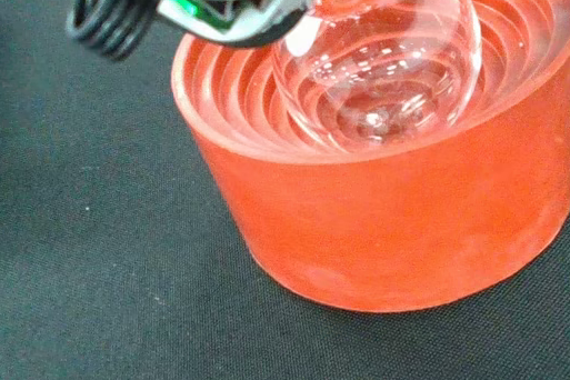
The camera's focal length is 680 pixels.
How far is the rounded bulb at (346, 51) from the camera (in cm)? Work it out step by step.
Physical size ≈ 4.9 cm
Opposite edges: (273, 65), (478, 26)
Apparent size = √((478 - 273)² + (65 - 26)²) = 209 px
Distance = focal length · physical size / apparent size = 680 · 4.9 / 209 = 15.9 cm
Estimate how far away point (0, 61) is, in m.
0.279
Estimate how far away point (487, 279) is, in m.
0.157
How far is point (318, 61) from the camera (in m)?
0.159
